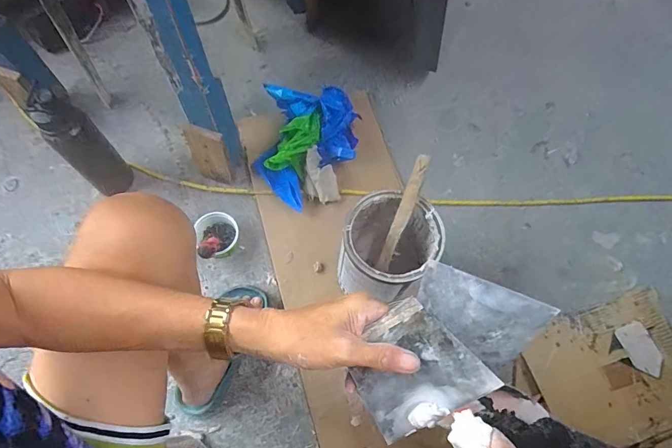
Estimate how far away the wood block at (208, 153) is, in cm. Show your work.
Edges: (185, 124), (231, 182)
Physical size ≈ 15.4 cm
Size in pixels = √((231 - 185)² + (182 - 124)²) = 74 px
Focal length ≈ 400 px
Depth = focal length · physical size / size in pixels = 400 · 15.4 / 74 = 83.2 cm
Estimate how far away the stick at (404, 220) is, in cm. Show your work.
Edges: (426, 155), (382, 271)
Physical size ≈ 21.2 cm
Size in pixels = √((426 - 382)² + (271 - 155)²) = 124 px
Depth = focal length · physical size / size in pixels = 400 · 21.2 / 124 = 68.4 cm
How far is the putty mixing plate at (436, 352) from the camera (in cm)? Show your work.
Edges: (378, 430), (483, 363)
Physical size ≈ 10.0 cm
Size in pixels = √((483 - 378)² + (430 - 363)²) = 125 px
Depth = focal length · physical size / size in pixels = 400 · 10.0 / 125 = 32.0 cm
